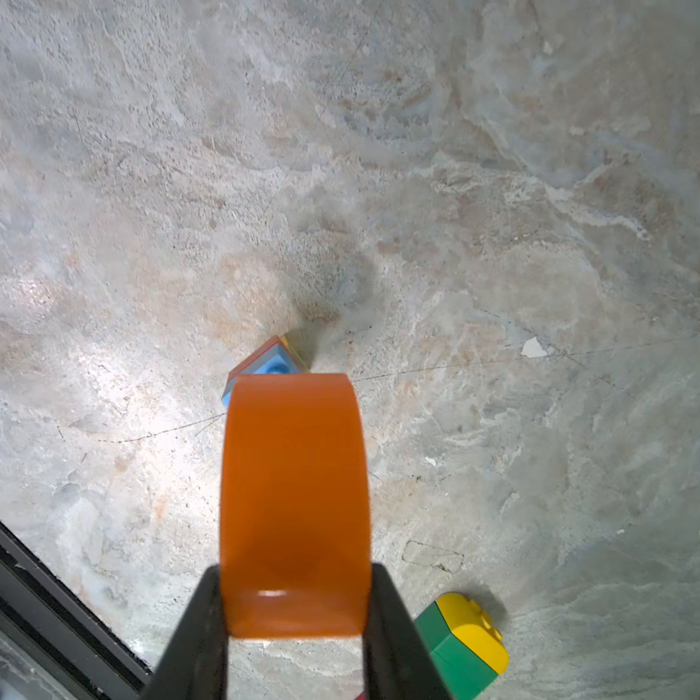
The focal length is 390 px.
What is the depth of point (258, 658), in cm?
33.6
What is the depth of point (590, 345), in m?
0.306
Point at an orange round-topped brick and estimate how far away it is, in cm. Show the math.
Position in the image: (296, 533)
Edge pixels: (221, 507), (368, 505)
Span in pixels = √((368 − 221)² + (507 − 505)²) = 147 px
Actual span ≈ 3.0 cm
Distance = focal length × actual span ÷ span in pixels = 390 × 3.0 ÷ 147 = 8.0 cm
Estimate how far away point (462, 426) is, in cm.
31.0
